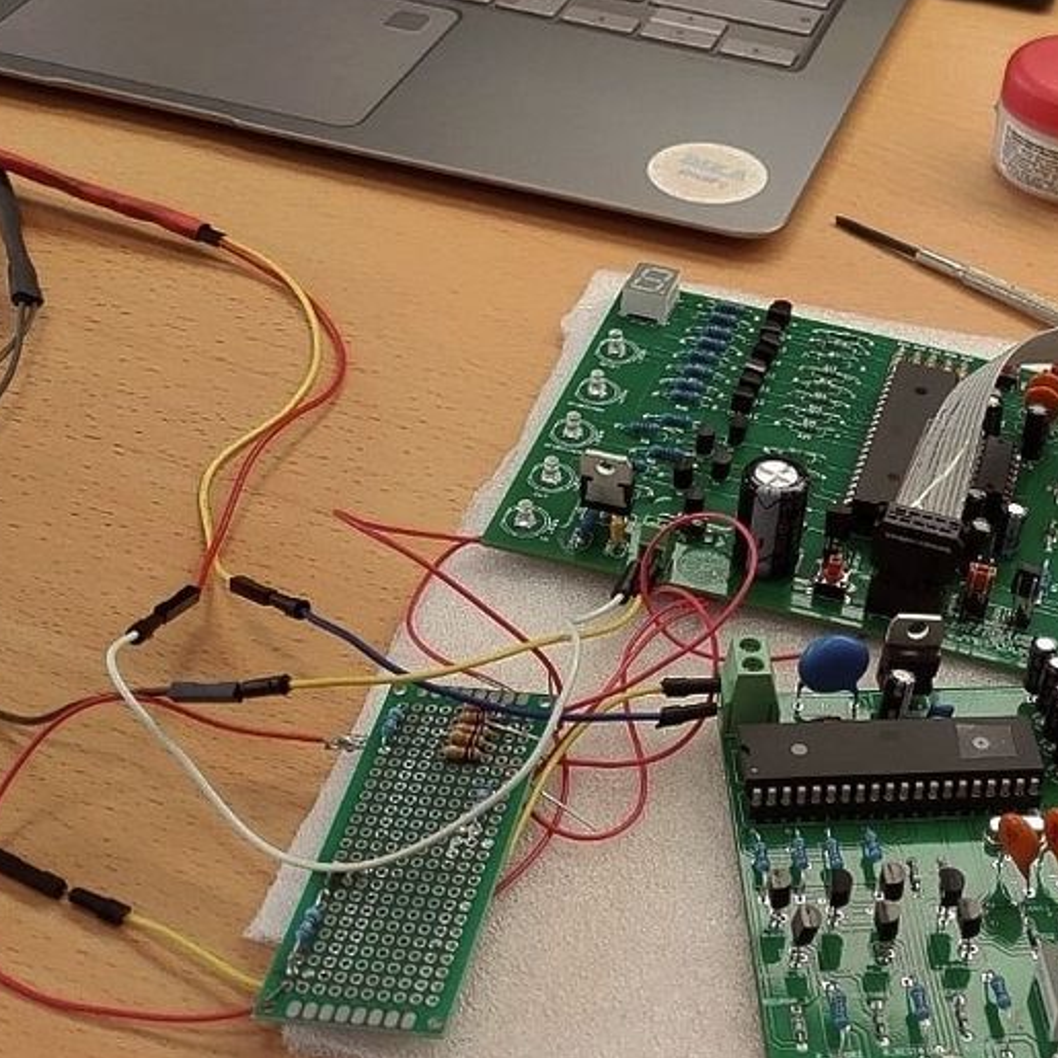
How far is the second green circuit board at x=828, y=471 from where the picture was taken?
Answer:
49 centimetres
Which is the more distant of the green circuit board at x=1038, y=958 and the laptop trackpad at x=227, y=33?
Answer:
The laptop trackpad
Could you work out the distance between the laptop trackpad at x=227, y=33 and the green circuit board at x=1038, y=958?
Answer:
31 centimetres
